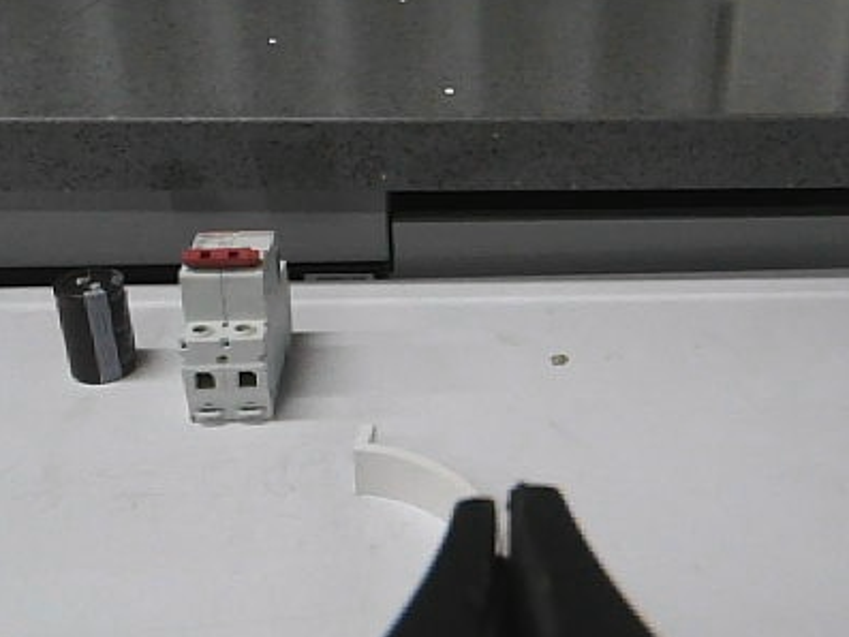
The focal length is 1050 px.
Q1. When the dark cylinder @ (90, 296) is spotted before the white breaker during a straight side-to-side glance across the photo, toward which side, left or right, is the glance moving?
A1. right

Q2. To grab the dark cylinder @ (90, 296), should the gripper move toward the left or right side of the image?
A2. left

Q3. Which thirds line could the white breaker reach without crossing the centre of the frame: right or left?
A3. left

